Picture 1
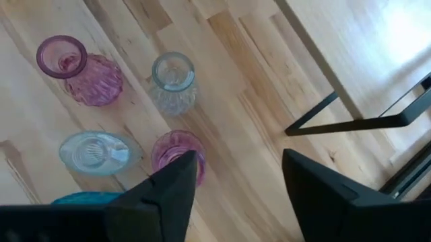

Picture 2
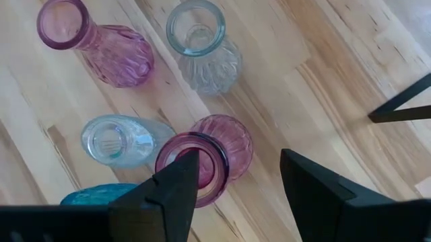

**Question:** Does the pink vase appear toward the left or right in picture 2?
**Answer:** left

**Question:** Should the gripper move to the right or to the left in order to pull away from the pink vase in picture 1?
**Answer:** right

